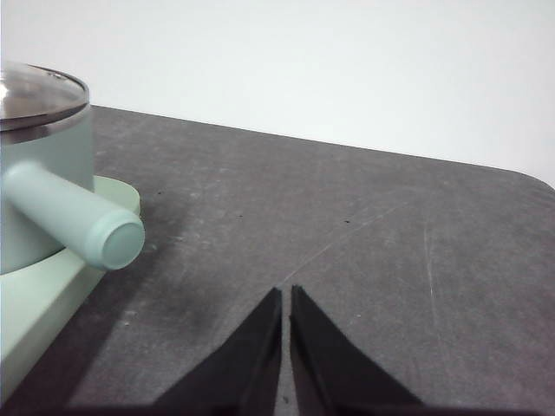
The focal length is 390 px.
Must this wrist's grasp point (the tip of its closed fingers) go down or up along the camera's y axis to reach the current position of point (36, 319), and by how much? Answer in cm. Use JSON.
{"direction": "down", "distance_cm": 3.1}

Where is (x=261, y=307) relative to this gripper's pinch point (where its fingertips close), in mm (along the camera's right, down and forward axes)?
(-7, -2, -17)

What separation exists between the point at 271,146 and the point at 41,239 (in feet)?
1.536

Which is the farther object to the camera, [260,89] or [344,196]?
[260,89]

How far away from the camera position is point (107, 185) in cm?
35.0

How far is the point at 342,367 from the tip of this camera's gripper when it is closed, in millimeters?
48

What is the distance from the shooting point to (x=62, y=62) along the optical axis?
705mm

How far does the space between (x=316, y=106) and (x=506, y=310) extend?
1.517 ft

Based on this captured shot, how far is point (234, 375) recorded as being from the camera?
0.075 metres

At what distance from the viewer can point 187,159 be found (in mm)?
573

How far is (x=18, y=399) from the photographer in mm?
224

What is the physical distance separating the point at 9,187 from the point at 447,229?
453mm

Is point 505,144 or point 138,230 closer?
point 138,230

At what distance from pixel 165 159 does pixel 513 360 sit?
47.3cm

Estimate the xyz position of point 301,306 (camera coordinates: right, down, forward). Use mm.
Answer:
(5, 27, 105)

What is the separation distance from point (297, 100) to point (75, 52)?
401 millimetres

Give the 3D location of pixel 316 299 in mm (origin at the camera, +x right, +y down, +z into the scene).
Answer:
(28, 81, 341)

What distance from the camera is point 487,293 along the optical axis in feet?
1.260

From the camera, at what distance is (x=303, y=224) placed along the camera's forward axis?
1.478 feet

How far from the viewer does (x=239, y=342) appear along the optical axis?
87mm

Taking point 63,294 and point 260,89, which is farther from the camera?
point 260,89

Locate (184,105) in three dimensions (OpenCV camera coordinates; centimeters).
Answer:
(-18.5, -18.8, 72.5)

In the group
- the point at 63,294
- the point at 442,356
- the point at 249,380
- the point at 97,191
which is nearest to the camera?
the point at 249,380

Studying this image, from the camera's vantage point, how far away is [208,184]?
51.0 centimetres

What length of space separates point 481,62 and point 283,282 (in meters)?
0.524

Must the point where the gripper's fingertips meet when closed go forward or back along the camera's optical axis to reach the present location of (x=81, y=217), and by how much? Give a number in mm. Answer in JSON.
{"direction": "forward", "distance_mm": 62}

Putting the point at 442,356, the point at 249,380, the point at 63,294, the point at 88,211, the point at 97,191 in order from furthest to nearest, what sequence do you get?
the point at 97,191 > the point at 442,356 > the point at 63,294 > the point at 88,211 > the point at 249,380
